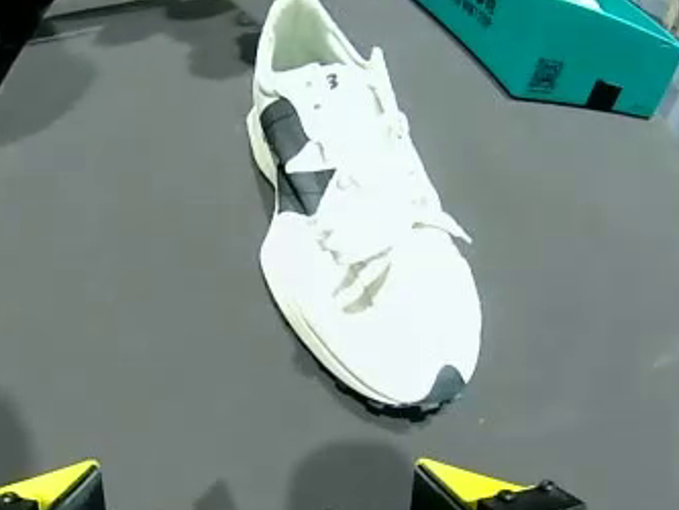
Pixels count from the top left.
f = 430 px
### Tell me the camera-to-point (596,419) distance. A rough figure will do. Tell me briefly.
Looking through the camera, point (596,419) is about 245 mm away.

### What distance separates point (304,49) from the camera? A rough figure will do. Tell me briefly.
The camera sees point (304,49) at a depth of 308 mm.

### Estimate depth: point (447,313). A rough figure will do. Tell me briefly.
From the viewpoint of this photo, point (447,313) is 206 mm away.

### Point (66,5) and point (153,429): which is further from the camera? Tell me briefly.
Between point (66,5) and point (153,429), the one lying at greater depth is point (66,5).

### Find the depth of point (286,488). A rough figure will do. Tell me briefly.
The range from the camera to point (286,488) is 202 mm.

